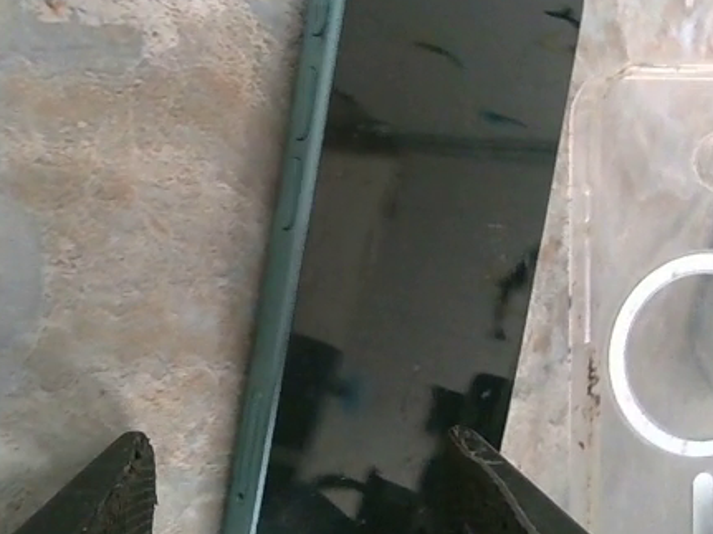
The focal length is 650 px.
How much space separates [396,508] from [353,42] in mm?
87

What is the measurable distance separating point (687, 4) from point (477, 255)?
0.461 ft

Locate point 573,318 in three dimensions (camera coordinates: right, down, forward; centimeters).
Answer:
(6.0, 1.4, 18.8)

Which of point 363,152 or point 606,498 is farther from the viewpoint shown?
point 606,498

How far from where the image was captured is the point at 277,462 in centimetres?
10.5

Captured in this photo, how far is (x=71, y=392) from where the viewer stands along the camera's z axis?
8.7 cm

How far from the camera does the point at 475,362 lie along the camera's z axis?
140 mm

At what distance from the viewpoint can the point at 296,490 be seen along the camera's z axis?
109 mm

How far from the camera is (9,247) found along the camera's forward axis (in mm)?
77

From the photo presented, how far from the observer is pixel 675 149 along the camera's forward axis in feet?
0.737

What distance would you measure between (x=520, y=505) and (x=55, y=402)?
2.36 inches

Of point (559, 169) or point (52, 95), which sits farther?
point (559, 169)

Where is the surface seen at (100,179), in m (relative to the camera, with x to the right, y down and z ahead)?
(-0.035, -0.012, 0.084)

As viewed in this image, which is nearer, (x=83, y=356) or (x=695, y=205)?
(x=83, y=356)

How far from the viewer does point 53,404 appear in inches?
3.34

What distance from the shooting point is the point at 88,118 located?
8.2cm

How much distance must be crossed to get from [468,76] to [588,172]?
7.5 centimetres

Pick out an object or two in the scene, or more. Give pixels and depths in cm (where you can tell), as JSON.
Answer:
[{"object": "clear case", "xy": [667, 215]}, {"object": "phone", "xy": [422, 224], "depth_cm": 11.9}]
